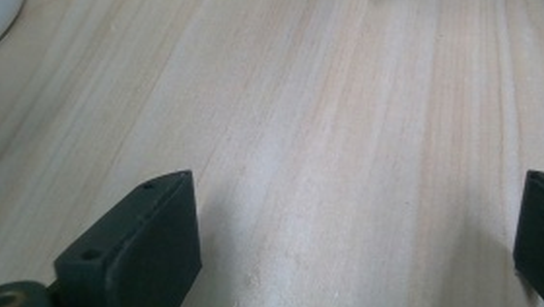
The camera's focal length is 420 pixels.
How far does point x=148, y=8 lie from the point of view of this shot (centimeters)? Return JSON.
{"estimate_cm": 15.1}

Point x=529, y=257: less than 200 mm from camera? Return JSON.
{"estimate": true}

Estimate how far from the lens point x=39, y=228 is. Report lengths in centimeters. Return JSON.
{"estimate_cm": 11.1}

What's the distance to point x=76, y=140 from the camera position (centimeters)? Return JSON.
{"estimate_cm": 12.4}

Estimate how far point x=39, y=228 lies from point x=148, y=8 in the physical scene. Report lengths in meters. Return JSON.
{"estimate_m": 0.081}

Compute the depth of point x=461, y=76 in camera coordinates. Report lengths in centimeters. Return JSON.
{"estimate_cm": 12.5}

